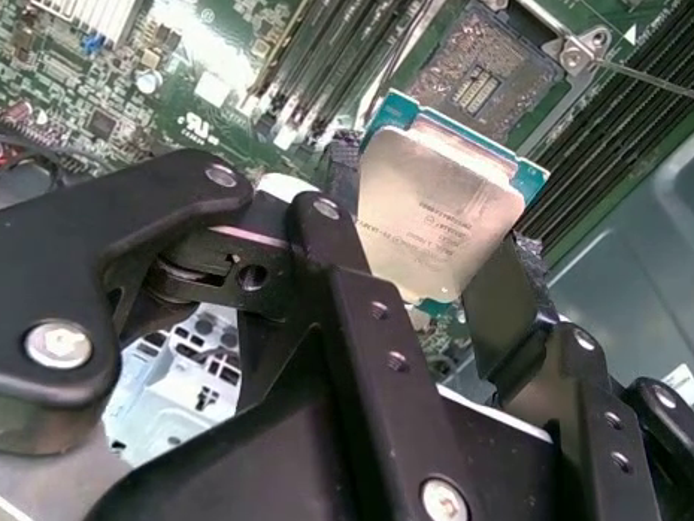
(1) How far from the camera would you say the point at (496, 36) is?
Solution: 24 centimeters
(2) Between the point at (229, 36) and the point at (78, 484), which is at greater depth?
Solution: the point at (229, 36)
(3) How far away does the point at (518, 141) sit from the point where this was shot?
Solution: 26 centimeters
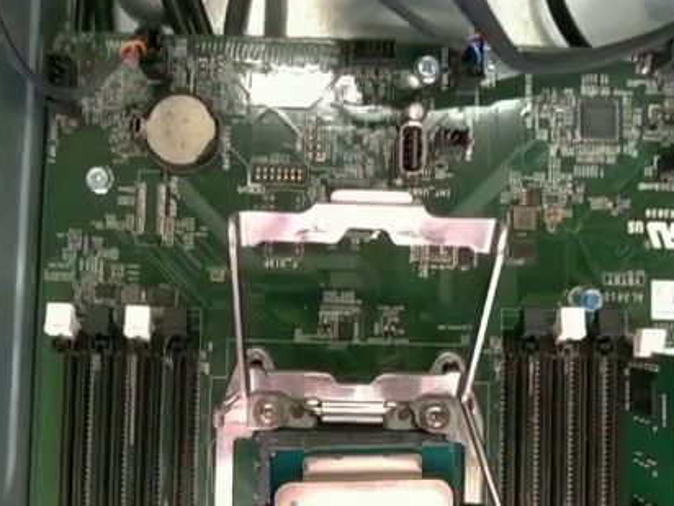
(4) How far from the camera would you say the point at (390, 108) is?
Solution: 19 centimeters
(5) How far away does the point at (650, 439) sit from the point where this was shot?
Solution: 17 centimeters
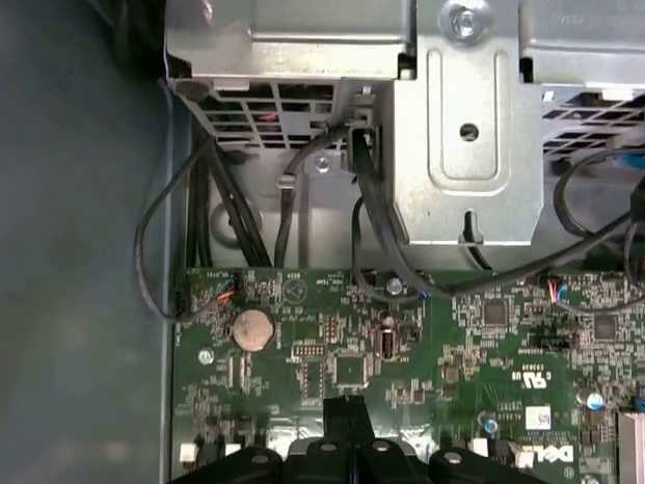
(6) How far from the camera would you say the point at (222, 109) is?
Solution: 16 centimeters
(7) How far away does the point at (281, 288) sit from the point where this was shot?
Solution: 21 centimeters
